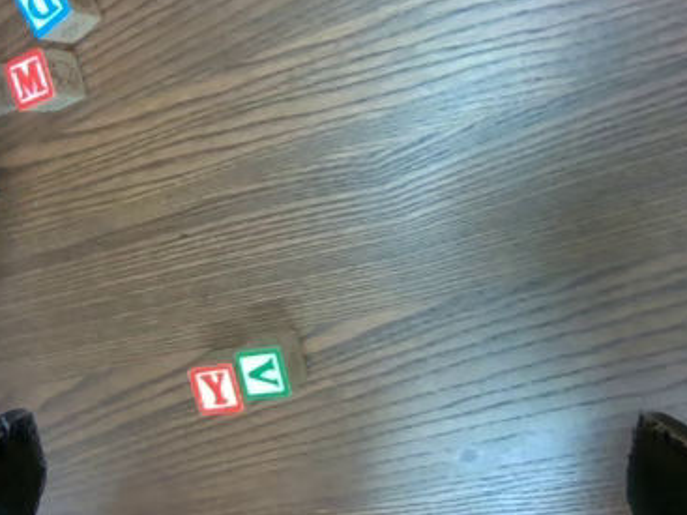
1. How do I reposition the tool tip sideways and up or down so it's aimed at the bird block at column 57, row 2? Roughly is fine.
Left 16 centimetres, up 4 centimetres.
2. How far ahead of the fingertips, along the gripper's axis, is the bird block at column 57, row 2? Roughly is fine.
~30 centimetres.
